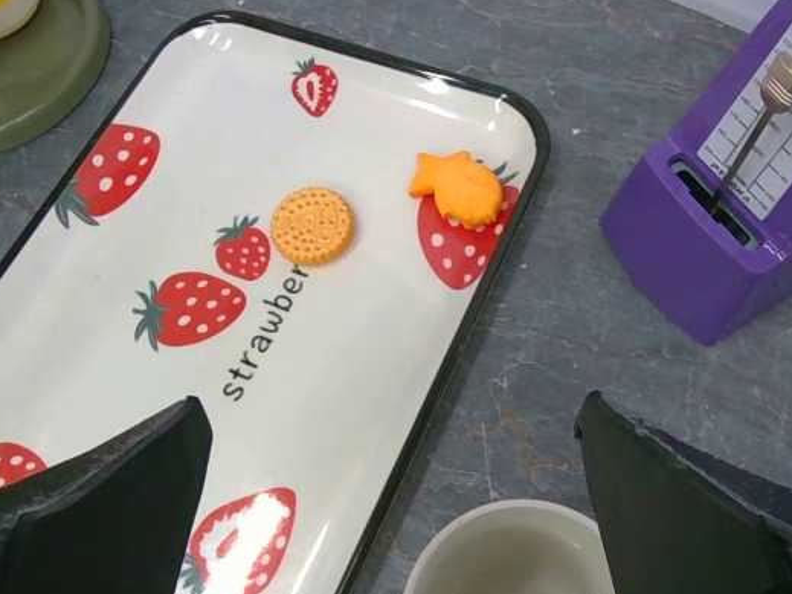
<question>Horizontally in the image, is the round cookie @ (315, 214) on the left or the right of the strawberry tray @ (144, 306)?</question>
<answer>Right.</answer>
<question>Toward the fish-shaped pastry: must the strawberry tray @ (144, 306) shift left or right in the frame?</question>
<answer>Right.</answer>
<question>Based on the image, is the fish-shaped pastry less than 2.1 inches across? Answer yes or no.</question>
<answer>Yes.</answer>
<question>Quick one: the round cookie wider than 4 inches? Answer yes or no.</question>
<answer>No.</answer>
<question>As the frame is displayed, does the strawberry tray @ (144, 306) sit down or up from the fish-shaped pastry?</question>
<answer>Down.</answer>
